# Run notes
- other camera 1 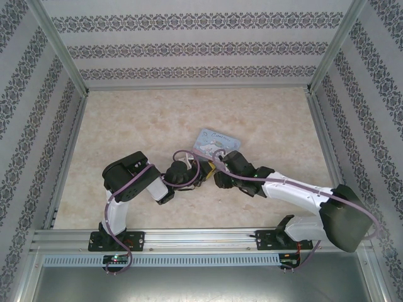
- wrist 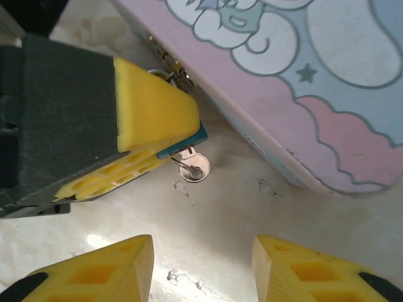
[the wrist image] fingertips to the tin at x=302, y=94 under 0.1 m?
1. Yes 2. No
1

